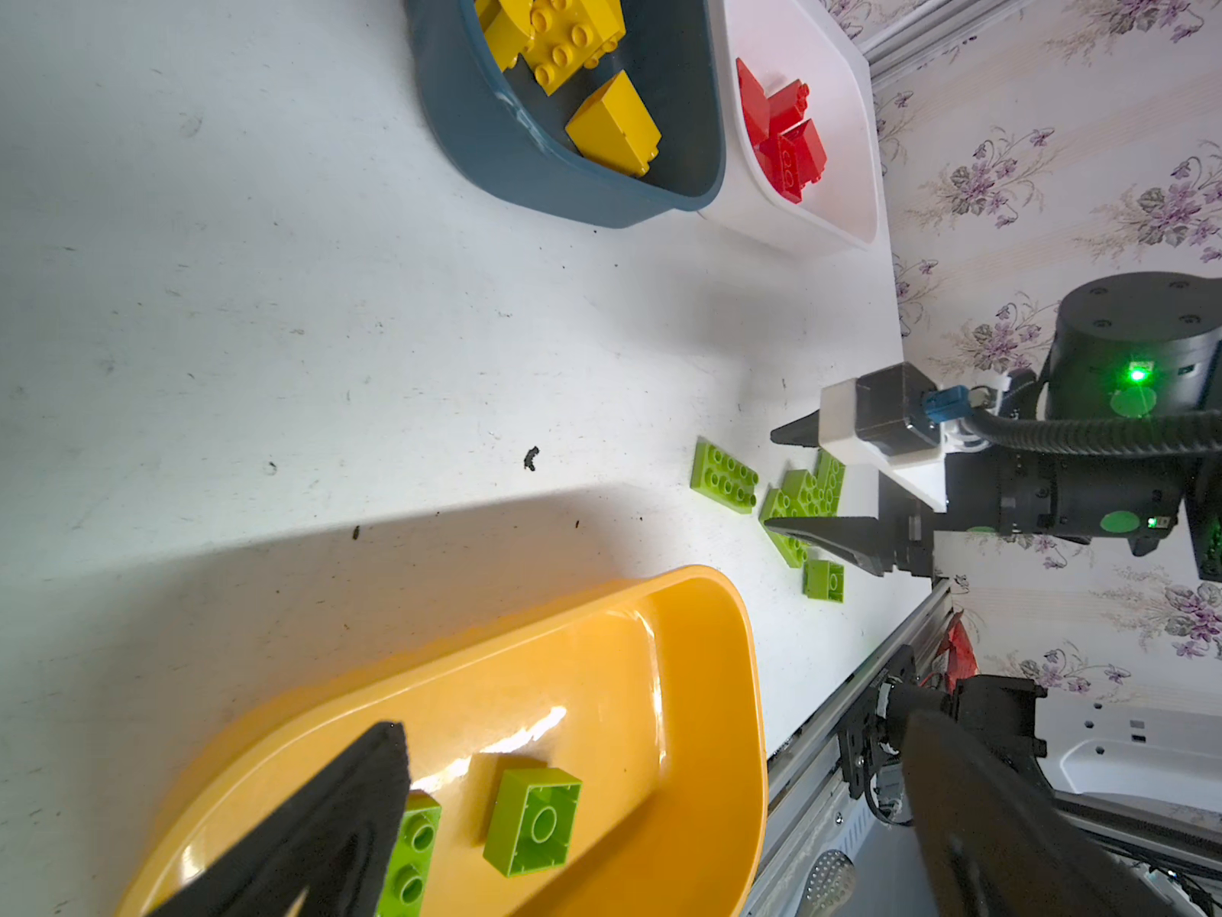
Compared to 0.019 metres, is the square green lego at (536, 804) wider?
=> yes
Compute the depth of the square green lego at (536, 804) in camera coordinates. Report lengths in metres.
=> About 0.224 metres from the camera.
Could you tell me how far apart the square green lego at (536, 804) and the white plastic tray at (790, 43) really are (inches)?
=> Roughly 20.9 inches.
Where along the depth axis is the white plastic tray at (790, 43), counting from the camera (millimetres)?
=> Around 427 millimetres.
